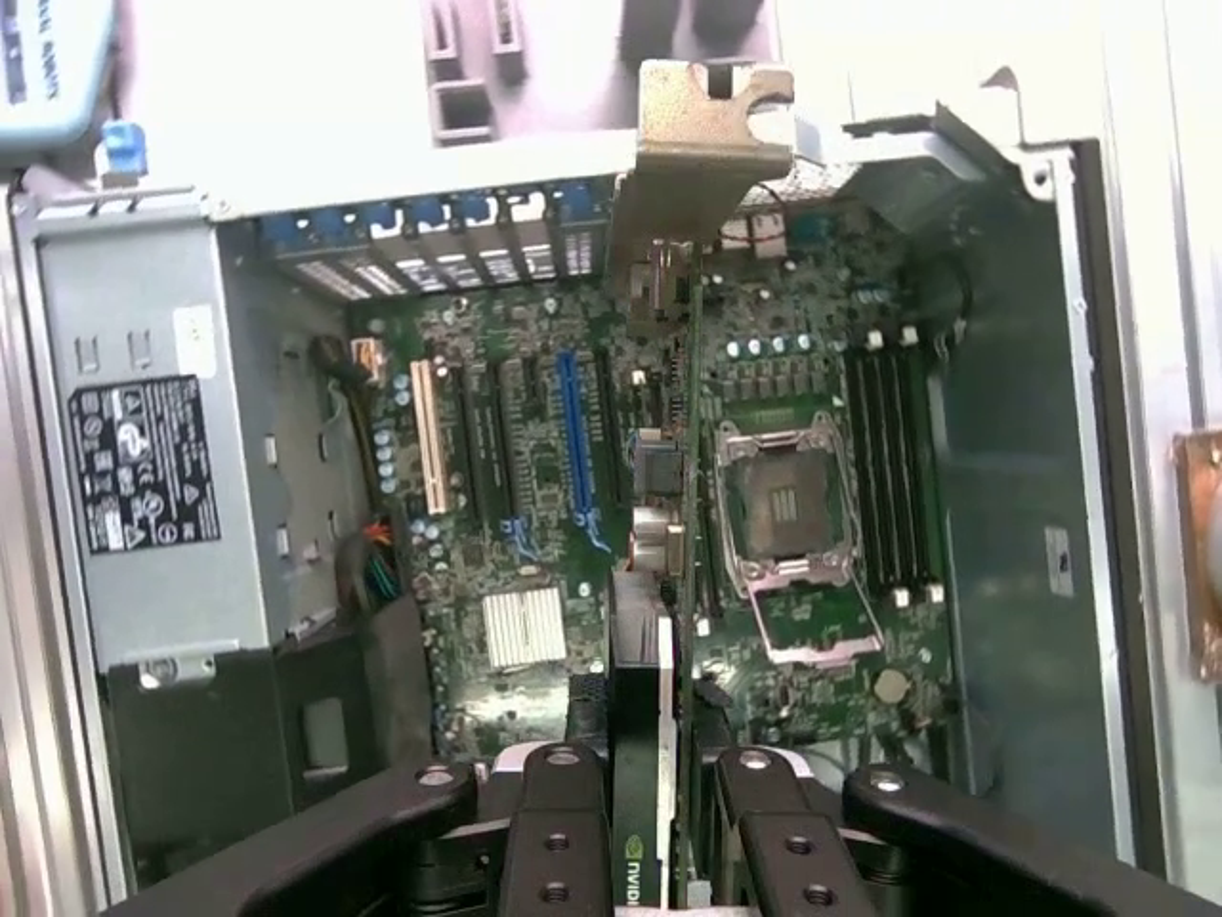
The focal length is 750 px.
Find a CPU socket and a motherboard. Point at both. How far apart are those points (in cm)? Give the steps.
CPU socket: at (787, 511), depth ≈ 43.6 cm
Motherboard: at (520, 405), depth ≈ 43.3 cm
Offset in the image plane ≈ 16.6 cm
Depth offset = 43.6 - 43.3 = 0.3 cm
Straight-line distance = √(offset in the image plane² + depth offset²) = √(16.6² + 0.3²) = 16.6 cm
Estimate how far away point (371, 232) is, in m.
0.32
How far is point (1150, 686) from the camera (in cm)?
29.2
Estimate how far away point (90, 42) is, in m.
0.42
